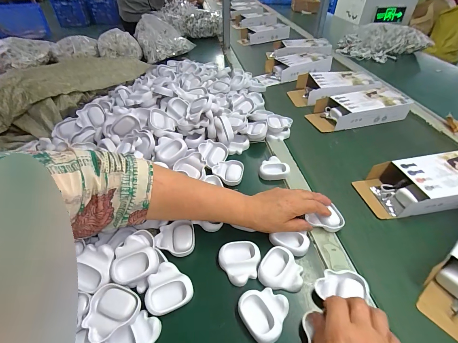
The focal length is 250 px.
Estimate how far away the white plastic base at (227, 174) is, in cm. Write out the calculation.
Edges: (211, 169), (244, 169)
Actual size ≈ 6.8 cm
Apparent size = 244 − 211 = 33 px
Distance from the camera = focal length × actual size ÷ apparent size = 250 × 6.8 ÷ 33 = 51.5 cm
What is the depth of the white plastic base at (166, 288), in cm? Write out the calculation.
Edges: (165, 261), (165, 314)
Actual size ≈ 7.3 cm
Apparent size = 314 − 261 = 53 px
Distance from the camera = focal length × actual size ÷ apparent size = 250 × 7.3 ÷ 53 = 34.4 cm
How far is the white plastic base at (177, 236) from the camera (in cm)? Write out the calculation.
Edges: (154, 239), (194, 239)
Actual size ≈ 6.6 cm
Apparent size = 194 − 154 = 40 px
Distance from the camera = focal length × actual size ÷ apparent size = 250 × 6.6 ÷ 40 = 41.2 cm
